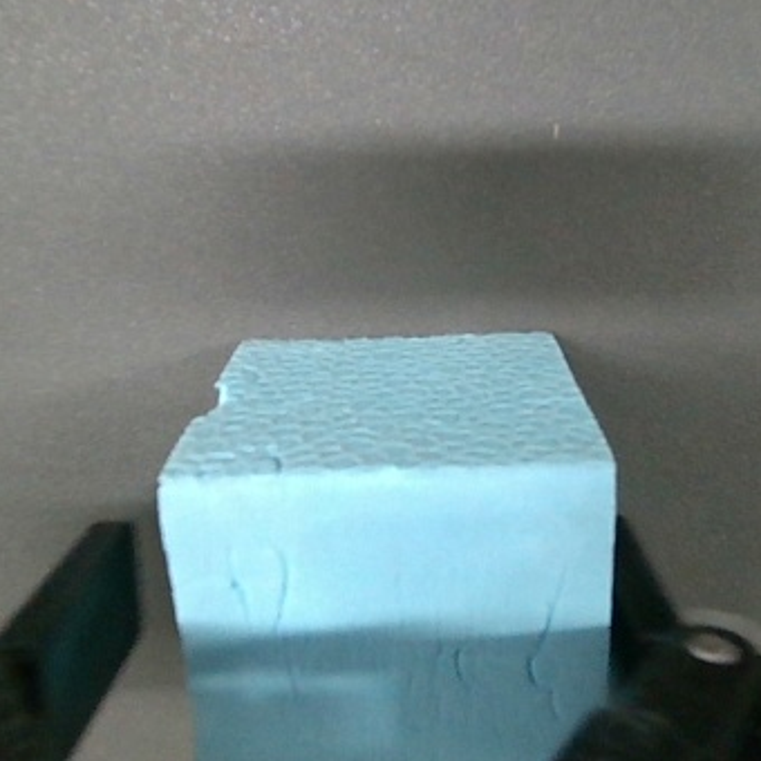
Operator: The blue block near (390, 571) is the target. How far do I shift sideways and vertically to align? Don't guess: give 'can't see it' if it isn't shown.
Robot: right 0.7 centimetres, then up 3.0 centimetres
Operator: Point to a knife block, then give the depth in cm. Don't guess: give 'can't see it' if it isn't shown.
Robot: can't see it
